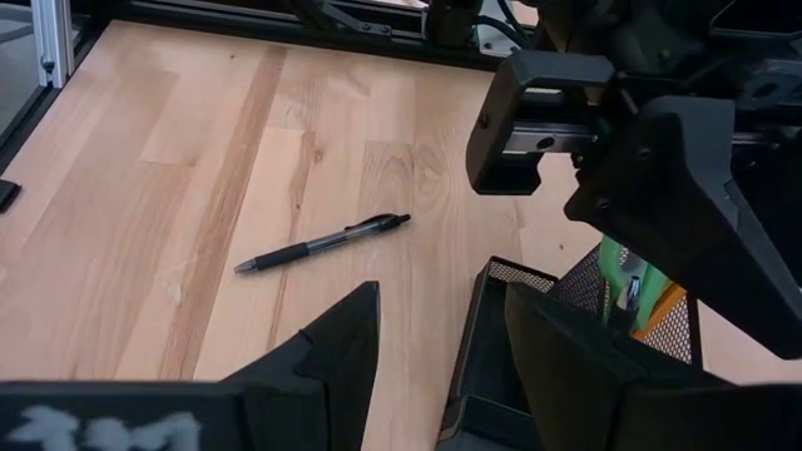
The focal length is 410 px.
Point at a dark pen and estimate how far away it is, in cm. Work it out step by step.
Pixel: (326, 243)
Edges: (236, 271), (408, 214)
Size in pixels = √((408 − 236)² + (271 − 214)²) = 181 px
Physical size ≈ 14.0 cm
Distance = focal length × physical size / size in pixels = 410 × 14.0 / 181 = 31.7 cm
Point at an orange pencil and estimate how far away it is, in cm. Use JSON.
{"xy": [658, 313], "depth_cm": 22.8}
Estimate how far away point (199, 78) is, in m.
0.394
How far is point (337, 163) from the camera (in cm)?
36.3
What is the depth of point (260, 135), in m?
0.367
